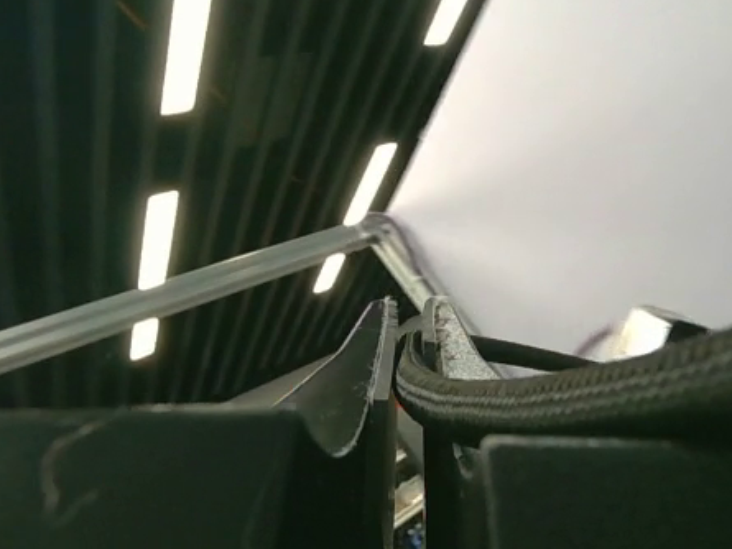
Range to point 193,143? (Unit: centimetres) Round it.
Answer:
209 centimetres
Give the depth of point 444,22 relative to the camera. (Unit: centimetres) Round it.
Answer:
216 centimetres
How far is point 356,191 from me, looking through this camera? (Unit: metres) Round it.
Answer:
2.84 metres
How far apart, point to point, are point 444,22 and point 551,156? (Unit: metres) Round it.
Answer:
1.70 metres
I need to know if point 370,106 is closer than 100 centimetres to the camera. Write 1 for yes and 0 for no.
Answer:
0
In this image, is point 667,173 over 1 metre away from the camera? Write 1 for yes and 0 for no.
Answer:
0
